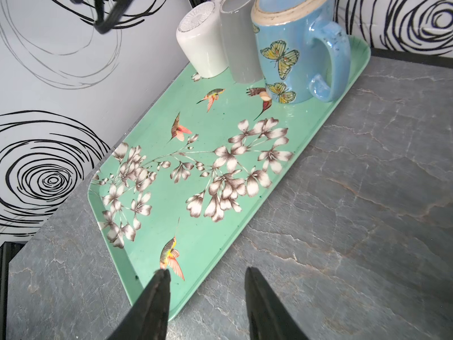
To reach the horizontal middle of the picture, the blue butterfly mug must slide left.
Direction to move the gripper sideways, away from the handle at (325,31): left.
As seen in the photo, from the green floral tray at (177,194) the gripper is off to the right.
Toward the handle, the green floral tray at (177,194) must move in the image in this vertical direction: up.
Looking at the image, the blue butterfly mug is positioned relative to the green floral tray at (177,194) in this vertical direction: up.
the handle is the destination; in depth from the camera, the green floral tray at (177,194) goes closer
